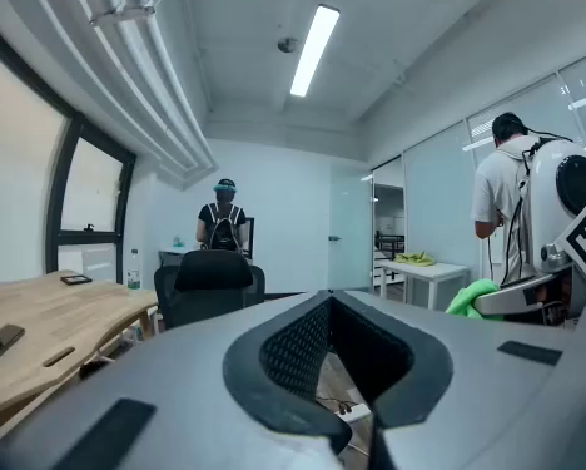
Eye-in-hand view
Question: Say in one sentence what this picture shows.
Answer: It shows a white-walled office with two people facing away, a wooden desk, an office chair and a white robot, seen from behind a grey gripper with black pads.

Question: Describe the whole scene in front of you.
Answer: You are looking into an office with white walls, windows on the left and frosted glass panels on the right. A wooden desk and a black office chair are on the left, and a person with a backpack stands facing away beyond the chair. On the right, another person in a white top stands near a white robot and a white table with a yellow-green cloth on it.

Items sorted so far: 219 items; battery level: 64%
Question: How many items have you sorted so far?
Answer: I have sorted 219 items so far.

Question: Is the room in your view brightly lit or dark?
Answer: The room is brightly lit.

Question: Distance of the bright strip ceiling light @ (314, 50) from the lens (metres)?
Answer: 1.3 m

